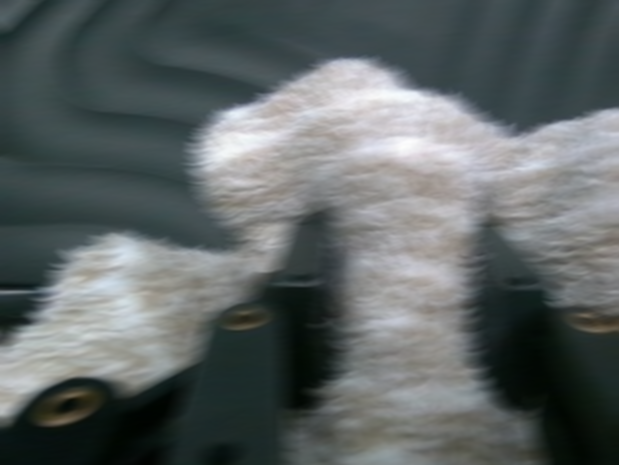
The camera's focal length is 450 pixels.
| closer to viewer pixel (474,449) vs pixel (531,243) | Pixel (474,449). |
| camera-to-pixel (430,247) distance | 8.8 cm. |
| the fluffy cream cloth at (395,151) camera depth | 9.5 cm. |
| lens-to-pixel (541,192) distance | 10.1 cm. |
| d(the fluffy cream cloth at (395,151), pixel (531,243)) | 3.8 cm. |
